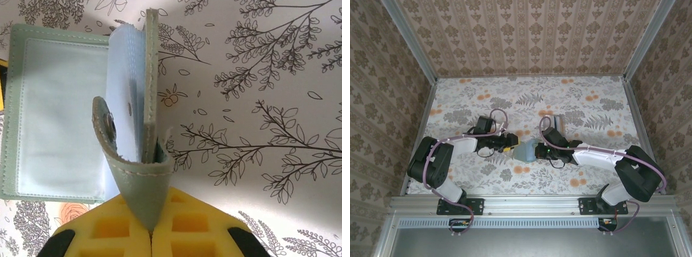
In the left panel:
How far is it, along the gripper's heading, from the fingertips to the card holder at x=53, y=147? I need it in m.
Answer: 0.054 meters.
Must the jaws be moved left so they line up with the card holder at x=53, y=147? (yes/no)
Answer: Yes.
